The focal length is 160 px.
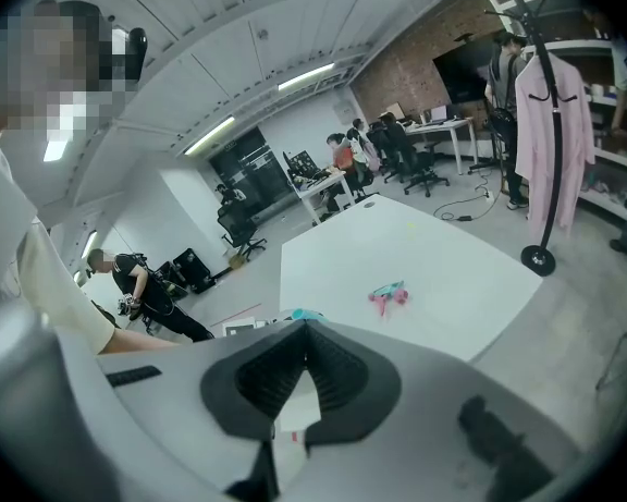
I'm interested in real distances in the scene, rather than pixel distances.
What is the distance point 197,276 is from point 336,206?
311.2 centimetres

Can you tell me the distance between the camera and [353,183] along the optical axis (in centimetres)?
225.0

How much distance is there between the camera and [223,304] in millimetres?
2289

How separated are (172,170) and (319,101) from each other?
13.862ft

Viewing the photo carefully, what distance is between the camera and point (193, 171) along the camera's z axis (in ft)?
9.877

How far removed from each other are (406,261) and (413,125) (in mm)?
3591

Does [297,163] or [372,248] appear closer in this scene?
[372,248]

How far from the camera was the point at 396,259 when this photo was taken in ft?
1.477

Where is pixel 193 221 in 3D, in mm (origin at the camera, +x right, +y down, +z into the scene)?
(-2262, -533, 2625)

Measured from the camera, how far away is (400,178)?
2.703m

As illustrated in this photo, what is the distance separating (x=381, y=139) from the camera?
222.1 cm

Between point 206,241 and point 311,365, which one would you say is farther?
point 206,241

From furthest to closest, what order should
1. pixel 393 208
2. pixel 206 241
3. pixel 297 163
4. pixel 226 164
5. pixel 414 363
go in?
pixel 226 164
pixel 206 241
pixel 297 163
pixel 393 208
pixel 414 363

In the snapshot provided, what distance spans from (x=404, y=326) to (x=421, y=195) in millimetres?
2398

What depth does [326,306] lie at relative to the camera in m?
0.446

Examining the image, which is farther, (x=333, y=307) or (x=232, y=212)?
(x=232, y=212)

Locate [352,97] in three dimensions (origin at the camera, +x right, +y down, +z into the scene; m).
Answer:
(1.220, -4.587, 3.732)

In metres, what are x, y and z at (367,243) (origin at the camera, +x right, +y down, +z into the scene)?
(0.192, -0.026, 0.571)

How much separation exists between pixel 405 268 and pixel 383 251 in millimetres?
105

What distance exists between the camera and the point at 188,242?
2.754m

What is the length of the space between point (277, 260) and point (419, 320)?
2418 millimetres

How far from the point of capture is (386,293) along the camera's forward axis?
15.20 inches

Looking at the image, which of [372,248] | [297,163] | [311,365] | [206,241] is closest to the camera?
[311,365]
